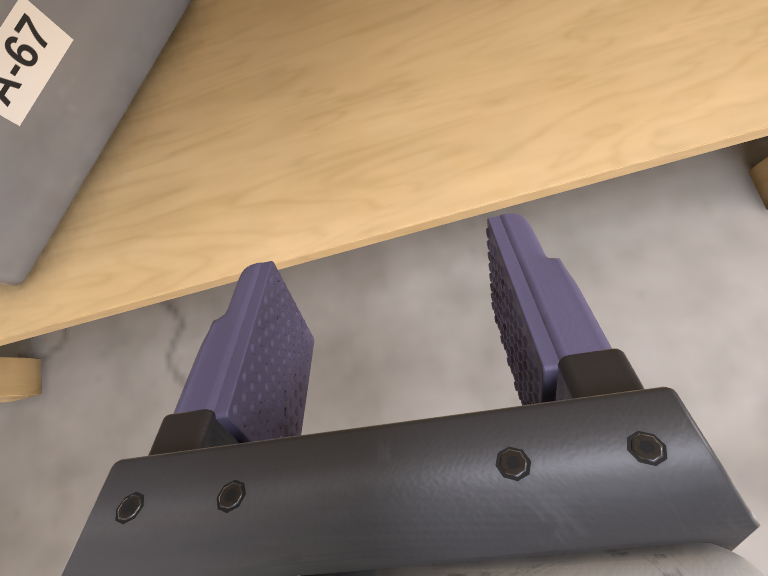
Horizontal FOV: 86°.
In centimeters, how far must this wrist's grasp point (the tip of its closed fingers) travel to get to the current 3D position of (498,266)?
3.8

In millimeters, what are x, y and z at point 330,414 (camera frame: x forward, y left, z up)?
(584, 76, -179)

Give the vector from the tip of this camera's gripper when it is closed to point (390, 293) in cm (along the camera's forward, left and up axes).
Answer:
(47.3, -0.8, -0.9)

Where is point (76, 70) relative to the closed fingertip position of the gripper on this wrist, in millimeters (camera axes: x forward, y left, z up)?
(246, 284, 199)

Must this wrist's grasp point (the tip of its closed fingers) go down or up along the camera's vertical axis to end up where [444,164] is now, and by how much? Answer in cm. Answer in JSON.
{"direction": "up", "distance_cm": 10.8}

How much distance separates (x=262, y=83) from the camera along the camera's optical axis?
0.41m

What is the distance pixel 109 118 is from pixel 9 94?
0.289ft

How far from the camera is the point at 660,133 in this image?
1.093 feet

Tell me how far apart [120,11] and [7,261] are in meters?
0.26

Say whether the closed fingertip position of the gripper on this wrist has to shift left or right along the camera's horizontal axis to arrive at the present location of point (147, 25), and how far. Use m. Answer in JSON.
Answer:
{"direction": "left", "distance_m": 0.242}

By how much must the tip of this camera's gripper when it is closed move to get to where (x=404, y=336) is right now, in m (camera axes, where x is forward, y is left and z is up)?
(0.456, -0.027, -0.070)

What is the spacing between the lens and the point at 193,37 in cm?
44.2

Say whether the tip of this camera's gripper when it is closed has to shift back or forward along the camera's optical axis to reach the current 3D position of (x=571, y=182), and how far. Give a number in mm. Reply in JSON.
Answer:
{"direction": "forward", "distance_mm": 209}

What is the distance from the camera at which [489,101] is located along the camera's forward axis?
0.36 metres

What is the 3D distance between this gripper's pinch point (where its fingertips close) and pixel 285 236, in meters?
0.26

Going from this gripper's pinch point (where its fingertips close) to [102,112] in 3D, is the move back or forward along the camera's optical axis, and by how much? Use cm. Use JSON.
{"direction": "forward", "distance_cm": 28.3}

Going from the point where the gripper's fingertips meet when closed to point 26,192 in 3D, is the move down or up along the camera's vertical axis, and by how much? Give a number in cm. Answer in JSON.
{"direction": "up", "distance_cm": 8.8}

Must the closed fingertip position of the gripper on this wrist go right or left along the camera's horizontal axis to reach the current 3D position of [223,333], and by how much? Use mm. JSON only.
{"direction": "left", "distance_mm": 42}

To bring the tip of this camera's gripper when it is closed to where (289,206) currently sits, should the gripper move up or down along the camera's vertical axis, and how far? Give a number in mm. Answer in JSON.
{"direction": "up", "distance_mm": 75}

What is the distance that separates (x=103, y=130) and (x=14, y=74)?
8.7 cm
